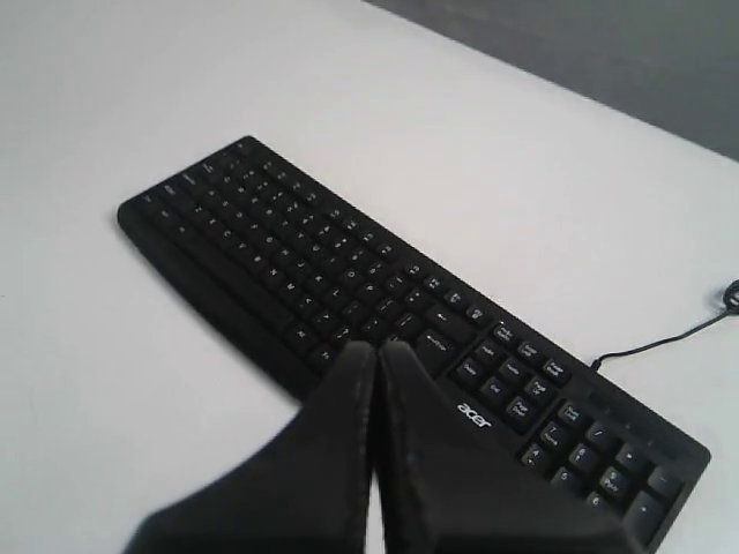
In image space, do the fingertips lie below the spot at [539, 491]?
No.

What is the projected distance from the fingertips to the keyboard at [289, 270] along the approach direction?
279 mm along the approach axis.

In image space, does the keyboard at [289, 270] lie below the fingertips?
No.

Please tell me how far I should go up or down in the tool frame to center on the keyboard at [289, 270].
Shift 79 mm down.

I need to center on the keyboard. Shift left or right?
Confirmed: left.

